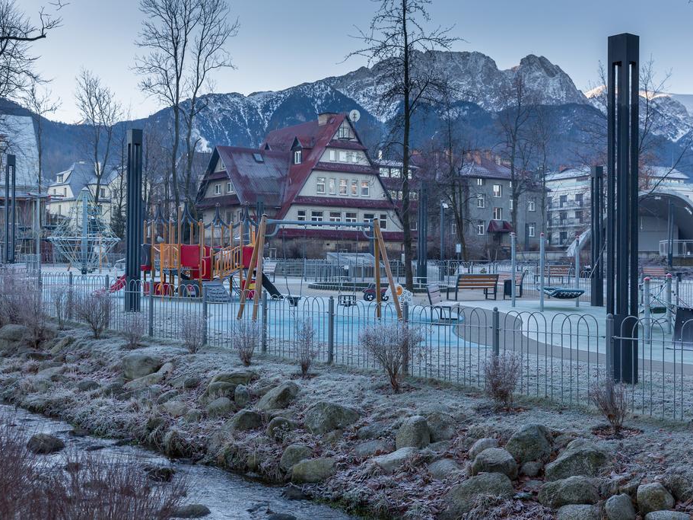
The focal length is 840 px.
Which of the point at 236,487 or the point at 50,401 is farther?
the point at 50,401

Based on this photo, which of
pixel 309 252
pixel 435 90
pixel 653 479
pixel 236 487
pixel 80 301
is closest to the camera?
pixel 653 479

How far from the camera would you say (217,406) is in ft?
36.6

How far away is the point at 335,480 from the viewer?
8.93 metres

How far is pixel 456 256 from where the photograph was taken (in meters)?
59.3

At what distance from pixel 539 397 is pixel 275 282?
28.0 meters

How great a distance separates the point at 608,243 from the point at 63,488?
7.61 meters

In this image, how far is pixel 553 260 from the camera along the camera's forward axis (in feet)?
192

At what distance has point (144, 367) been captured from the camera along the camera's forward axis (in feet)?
44.2

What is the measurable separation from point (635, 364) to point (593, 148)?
28.8m

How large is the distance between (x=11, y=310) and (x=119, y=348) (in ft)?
12.2

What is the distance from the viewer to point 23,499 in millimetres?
5112

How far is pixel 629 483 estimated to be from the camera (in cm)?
729

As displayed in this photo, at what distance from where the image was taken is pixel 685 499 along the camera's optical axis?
6.98 meters

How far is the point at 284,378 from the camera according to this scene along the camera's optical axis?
464 inches

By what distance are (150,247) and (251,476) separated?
16.5 metres

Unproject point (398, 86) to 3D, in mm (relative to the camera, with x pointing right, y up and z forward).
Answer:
(1500, 5035, 24282)

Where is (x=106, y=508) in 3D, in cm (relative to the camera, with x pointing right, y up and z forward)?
(-141, -145, 486)

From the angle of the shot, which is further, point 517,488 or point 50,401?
point 50,401

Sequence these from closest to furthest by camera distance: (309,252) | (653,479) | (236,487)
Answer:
(653,479) < (236,487) < (309,252)

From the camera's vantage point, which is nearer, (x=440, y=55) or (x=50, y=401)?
(x=50, y=401)

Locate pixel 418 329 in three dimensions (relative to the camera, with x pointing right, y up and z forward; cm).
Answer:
(96, -93, 1127)

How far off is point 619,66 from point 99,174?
49.4 m
